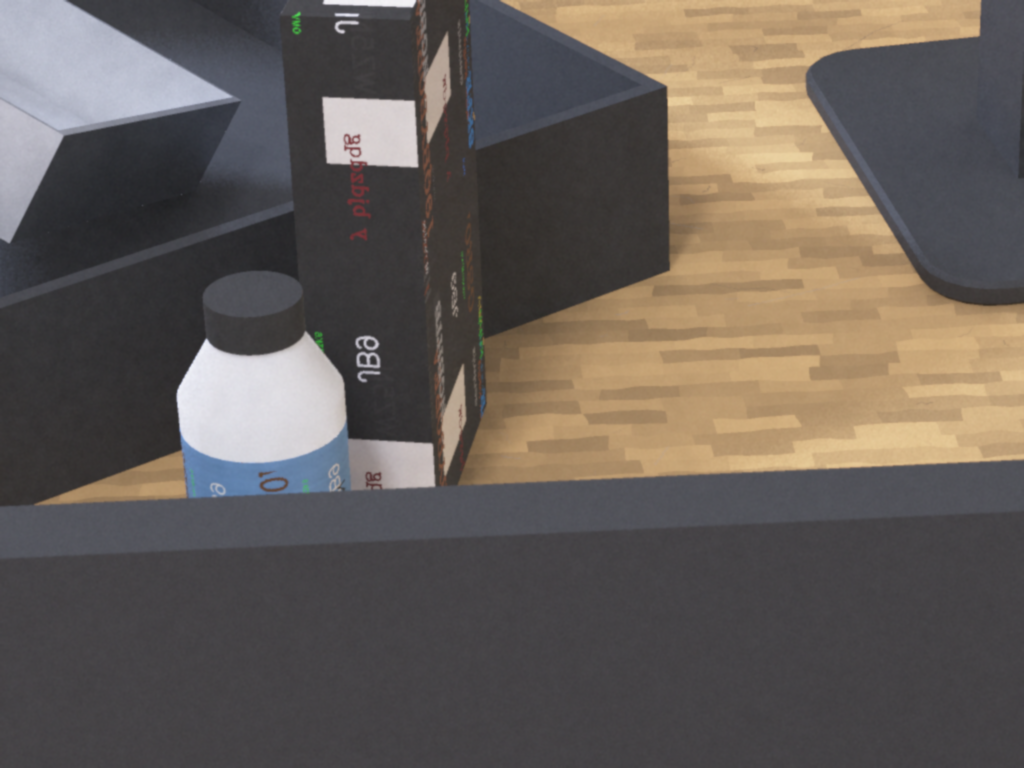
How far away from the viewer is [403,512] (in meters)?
0.66

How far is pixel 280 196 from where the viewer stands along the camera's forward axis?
1290 millimetres

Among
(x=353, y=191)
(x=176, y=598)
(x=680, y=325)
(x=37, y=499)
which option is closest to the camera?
(x=176, y=598)

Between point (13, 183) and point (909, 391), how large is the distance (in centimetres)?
31.5

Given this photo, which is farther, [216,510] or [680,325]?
[680,325]

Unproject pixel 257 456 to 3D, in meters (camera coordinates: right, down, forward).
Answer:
(-0.076, 0.022, 0.989)

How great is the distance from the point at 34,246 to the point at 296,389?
0.30 m

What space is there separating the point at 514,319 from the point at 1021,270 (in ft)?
0.61

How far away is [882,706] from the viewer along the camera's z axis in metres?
0.68

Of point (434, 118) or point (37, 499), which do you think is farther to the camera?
point (37, 499)

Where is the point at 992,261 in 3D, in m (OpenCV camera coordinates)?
(0.175, -0.045, 1.206)

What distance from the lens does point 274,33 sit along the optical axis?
1.41 meters

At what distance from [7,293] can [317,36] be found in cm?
28.0

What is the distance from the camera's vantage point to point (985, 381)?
1149mm

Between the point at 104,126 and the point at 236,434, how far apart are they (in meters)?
0.18

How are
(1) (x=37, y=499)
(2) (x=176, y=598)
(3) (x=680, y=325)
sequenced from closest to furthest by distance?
(2) (x=176, y=598)
(1) (x=37, y=499)
(3) (x=680, y=325)

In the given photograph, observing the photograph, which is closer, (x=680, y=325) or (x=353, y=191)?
(x=353, y=191)

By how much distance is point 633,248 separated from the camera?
1215mm

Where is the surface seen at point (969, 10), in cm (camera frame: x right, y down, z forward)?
(19.9, -16.2, 143.6)

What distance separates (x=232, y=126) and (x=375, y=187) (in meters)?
0.35

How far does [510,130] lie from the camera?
45.87 inches

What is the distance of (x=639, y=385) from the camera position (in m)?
1.16

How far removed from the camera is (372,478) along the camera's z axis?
1.06m
